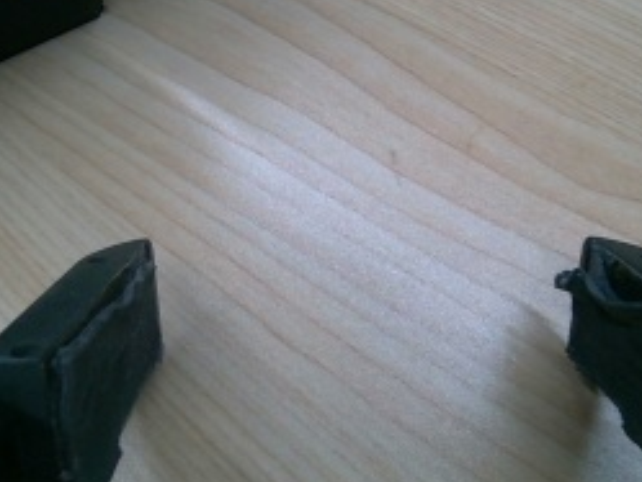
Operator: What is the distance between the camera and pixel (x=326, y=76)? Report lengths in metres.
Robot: Depth: 0.136 metres.
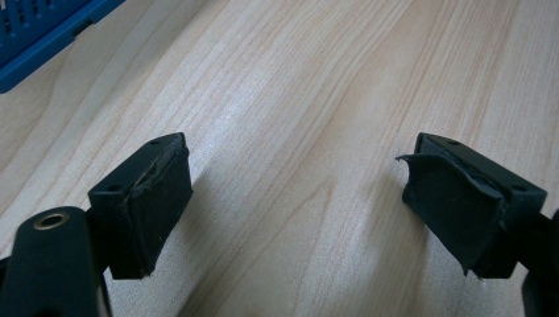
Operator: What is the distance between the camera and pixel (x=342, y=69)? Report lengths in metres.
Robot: Depth: 0.124 metres.
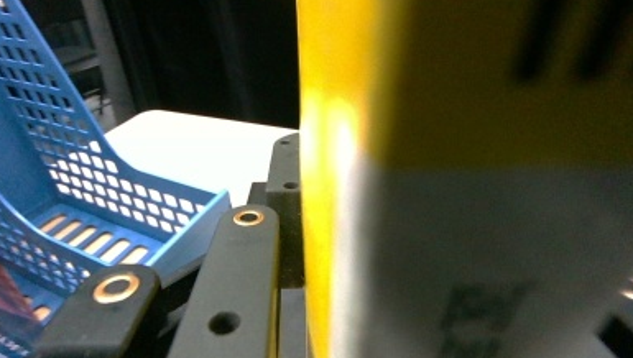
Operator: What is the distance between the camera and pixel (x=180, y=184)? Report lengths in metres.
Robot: Depth: 0.272 metres.
